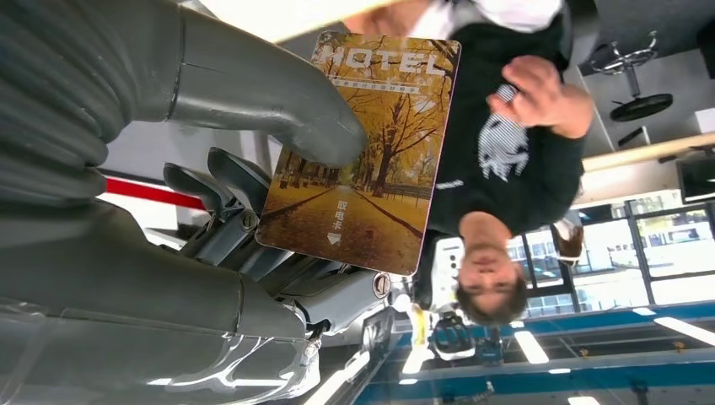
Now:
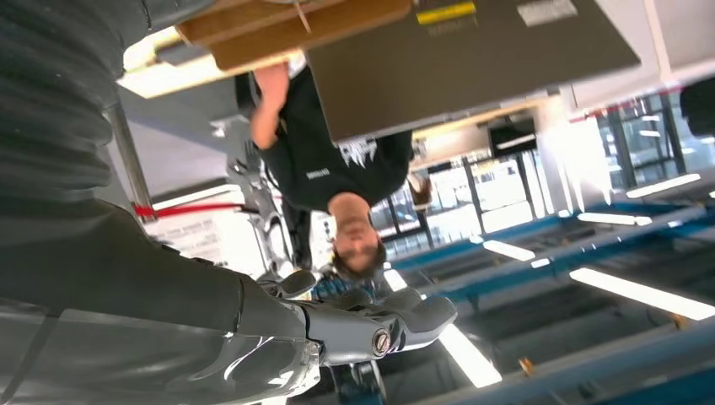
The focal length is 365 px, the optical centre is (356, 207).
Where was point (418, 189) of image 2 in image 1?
[567, 237]
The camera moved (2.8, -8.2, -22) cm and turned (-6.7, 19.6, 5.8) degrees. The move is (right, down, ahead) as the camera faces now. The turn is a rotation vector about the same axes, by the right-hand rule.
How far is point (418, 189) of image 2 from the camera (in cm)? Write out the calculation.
In image 1: (567, 237)
Lens distortion: small
With the camera's turn undone = (567, 237) rotated by (6.7, -19.6, -5.8) degrees = (423, 180)
Disparity in y = 180 − 189 = -9 px, too small to triangulate
Estimated depth ≈ 438.6 cm
